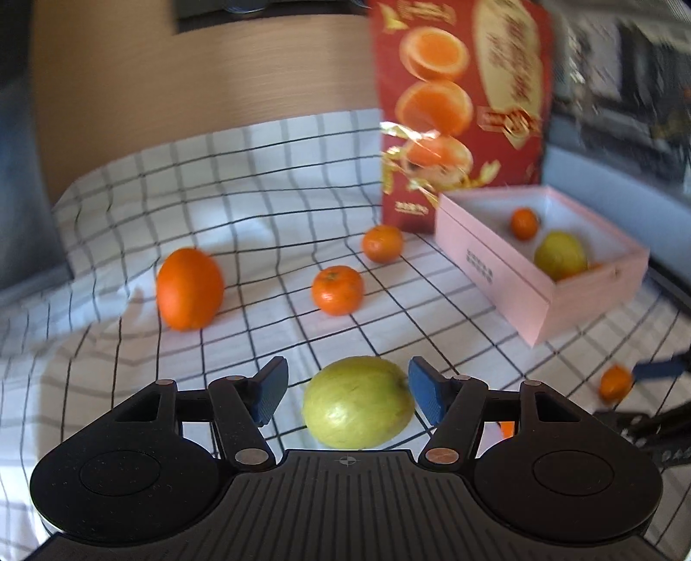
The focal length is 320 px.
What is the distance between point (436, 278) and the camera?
0.34m

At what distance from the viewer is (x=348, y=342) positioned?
0.904 ft

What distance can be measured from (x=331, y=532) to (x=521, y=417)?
2.23 inches

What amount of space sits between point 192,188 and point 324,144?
0.18 m

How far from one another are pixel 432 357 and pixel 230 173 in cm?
31.9

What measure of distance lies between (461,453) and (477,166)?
38.4 cm

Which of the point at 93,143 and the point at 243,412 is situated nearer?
the point at 243,412

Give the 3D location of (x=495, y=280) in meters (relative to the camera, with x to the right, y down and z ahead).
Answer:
(0.144, -0.004, 0.288)

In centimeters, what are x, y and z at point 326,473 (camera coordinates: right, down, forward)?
(-0.4, 3.7, 5.5)

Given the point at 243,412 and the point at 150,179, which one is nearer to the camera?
the point at 243,412

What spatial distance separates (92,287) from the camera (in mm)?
299

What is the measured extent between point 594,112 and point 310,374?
552mm

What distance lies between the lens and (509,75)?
0.31m

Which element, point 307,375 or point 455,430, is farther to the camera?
point 307,375

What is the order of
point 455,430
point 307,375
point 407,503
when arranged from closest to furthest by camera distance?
point 407,503
point 455,430
point 307,375

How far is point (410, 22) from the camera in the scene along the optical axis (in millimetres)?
276

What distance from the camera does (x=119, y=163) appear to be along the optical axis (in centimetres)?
30.8

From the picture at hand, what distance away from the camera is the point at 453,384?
9.9 centimetres

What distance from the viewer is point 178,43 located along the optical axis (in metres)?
0.27

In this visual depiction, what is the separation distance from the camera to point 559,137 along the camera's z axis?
43.0cm

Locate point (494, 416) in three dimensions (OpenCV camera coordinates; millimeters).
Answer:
(45, 40, 85)

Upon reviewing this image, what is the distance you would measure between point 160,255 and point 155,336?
0.10 meters

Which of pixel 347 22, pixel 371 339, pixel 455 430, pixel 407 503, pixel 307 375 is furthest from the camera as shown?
pixel 347 22
